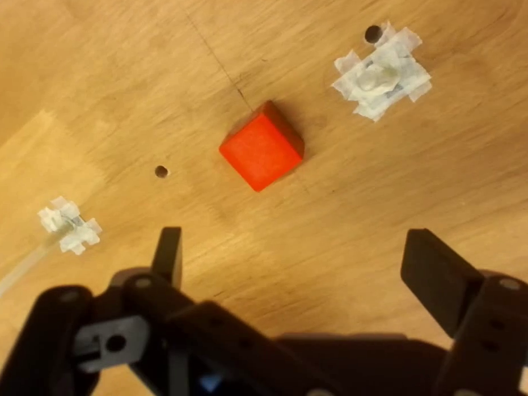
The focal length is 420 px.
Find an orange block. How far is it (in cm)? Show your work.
Position in the image: (263, 151)
Endpoints: (237, 172), (290, 125)
Size in the image = √((290 − 237)² + (172 − 125)²) = 71 px
True size ≈ 4.2 cm
Distance = focal length × true size ÷ size in the image = 420 × 4.2 ÷ 71 = 24.8 cm
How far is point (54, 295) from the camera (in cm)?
10.6
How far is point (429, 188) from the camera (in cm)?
26.1
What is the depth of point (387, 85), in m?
0.238
